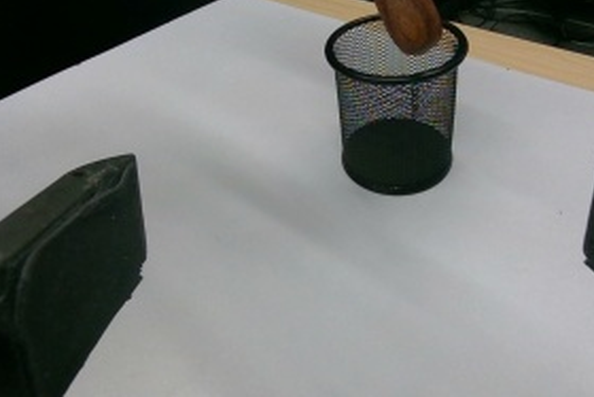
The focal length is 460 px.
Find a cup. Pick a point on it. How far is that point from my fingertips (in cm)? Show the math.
Where the fingertips would meet: at (358, 168), depth ≈ 11.2 cm
Cup: at (395, 83), depth ≈ 26.4 cm
Forward = object depth − fingertip depth = 26.4 − 11.2 = 15.2 cm
Right of the fingertips ≈ 3.3 cm
Down from the fingertips ≈ -4.0 cm
Distance = √(forward² + right² + down²) = √(15.2² + 3.3² + (-4.0)²) = 16.1 cm
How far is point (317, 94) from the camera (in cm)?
43.4
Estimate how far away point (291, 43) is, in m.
0.52
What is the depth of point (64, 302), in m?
0.07
